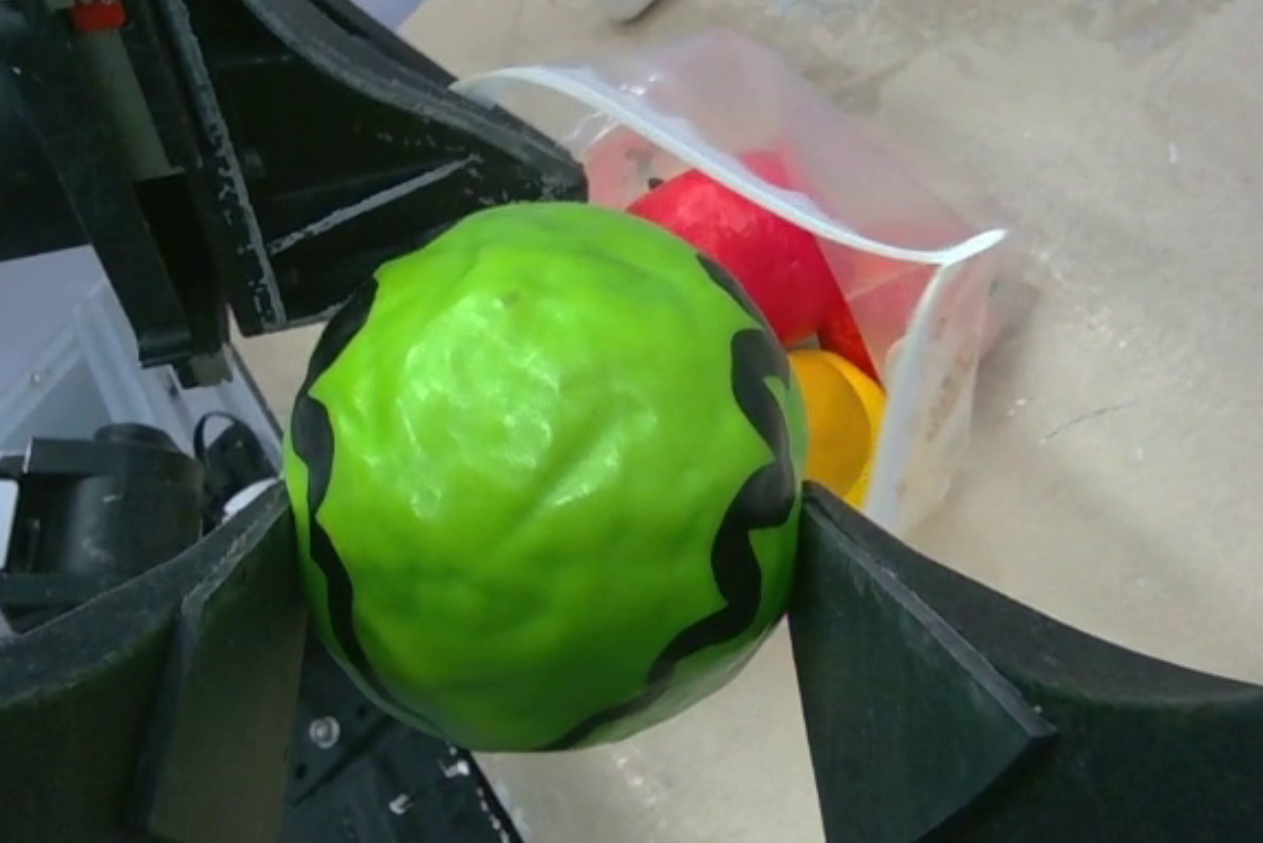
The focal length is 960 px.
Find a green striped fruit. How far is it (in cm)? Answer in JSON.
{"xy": [544, 452], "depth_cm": 10.5}
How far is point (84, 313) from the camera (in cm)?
66.7
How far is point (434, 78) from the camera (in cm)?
20.8
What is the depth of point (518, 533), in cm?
10.5
